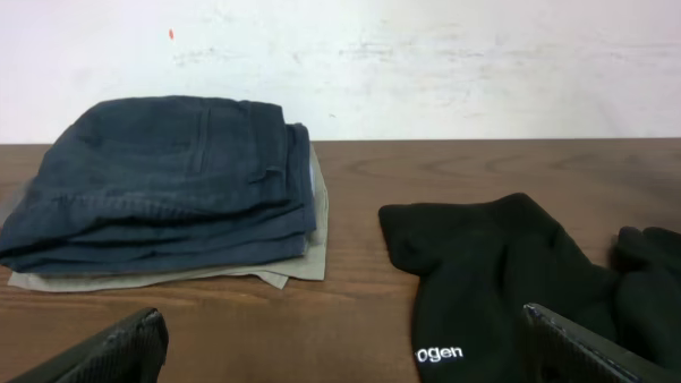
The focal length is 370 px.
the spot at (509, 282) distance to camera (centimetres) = 33
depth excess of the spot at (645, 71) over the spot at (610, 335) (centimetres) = 30
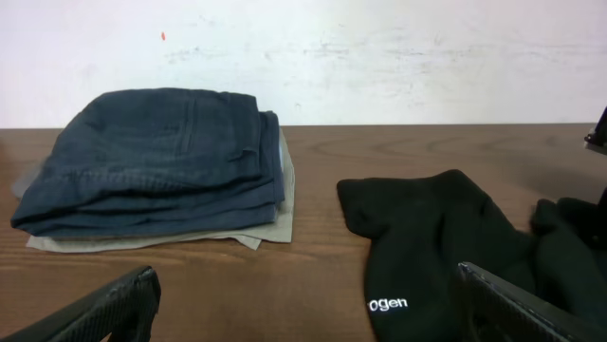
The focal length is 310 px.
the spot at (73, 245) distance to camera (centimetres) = 32
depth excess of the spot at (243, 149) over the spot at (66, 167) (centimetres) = 7
